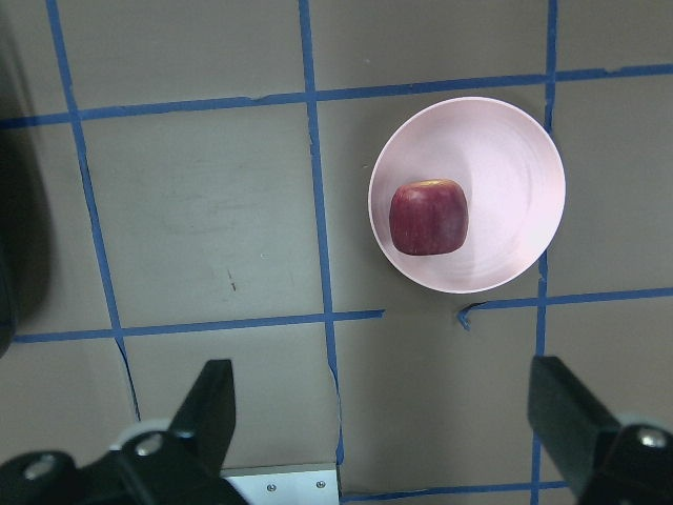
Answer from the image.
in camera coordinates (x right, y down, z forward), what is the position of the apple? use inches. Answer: (3.0, -1.2, 17.5)
